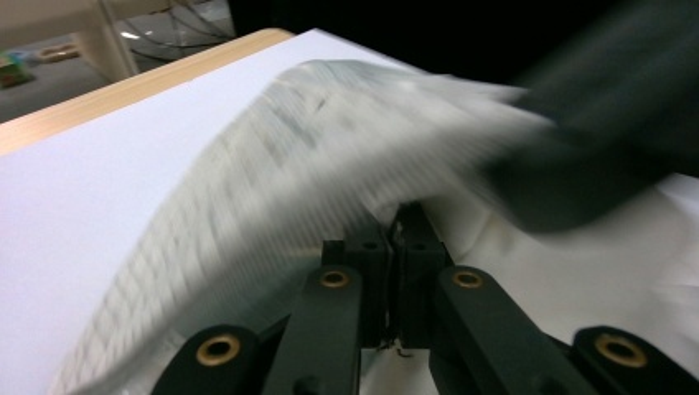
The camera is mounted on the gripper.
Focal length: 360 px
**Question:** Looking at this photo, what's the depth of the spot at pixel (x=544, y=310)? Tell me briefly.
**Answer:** 21.6 cm from the camera.

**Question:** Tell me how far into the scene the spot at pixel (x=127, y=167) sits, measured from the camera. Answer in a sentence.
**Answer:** It's roughly 29.2 cm from the lens.

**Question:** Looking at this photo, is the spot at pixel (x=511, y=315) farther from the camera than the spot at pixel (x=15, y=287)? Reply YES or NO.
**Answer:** NO

